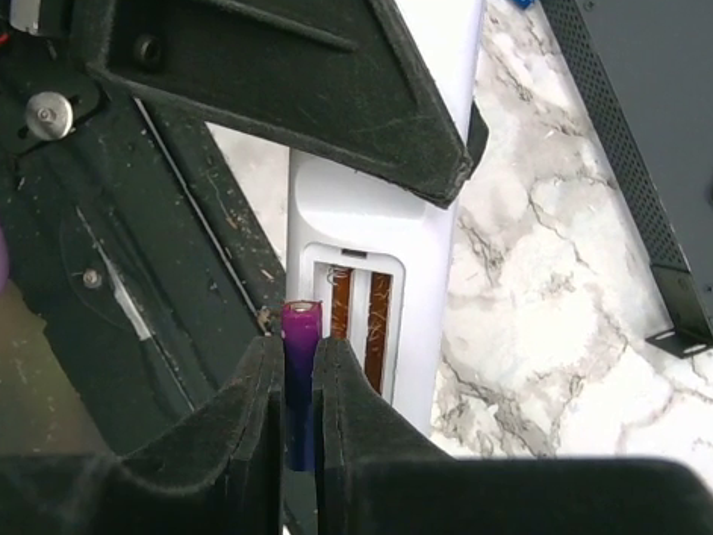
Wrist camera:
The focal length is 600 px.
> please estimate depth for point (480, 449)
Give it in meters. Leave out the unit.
0.366
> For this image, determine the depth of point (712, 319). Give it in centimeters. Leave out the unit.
31.0
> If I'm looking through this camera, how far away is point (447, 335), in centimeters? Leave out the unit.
36.0
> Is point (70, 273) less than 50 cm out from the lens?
Yes
